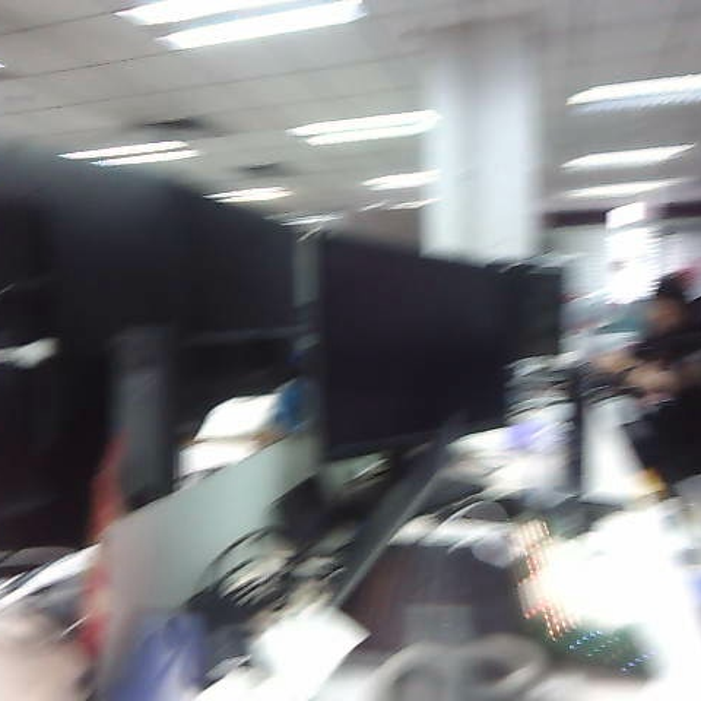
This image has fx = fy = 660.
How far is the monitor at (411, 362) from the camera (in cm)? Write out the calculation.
True size ≈ 34.7 cm
Edge pixels: (411, 253), (411, 446)
Size in the image = 446 - 253 = 193 px
Depth = focal length · true size / size in the image = 660 · 34.7 / 193 = 118.7 cm
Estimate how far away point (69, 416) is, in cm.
79.0
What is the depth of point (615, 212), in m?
5.67
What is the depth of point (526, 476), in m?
1.30
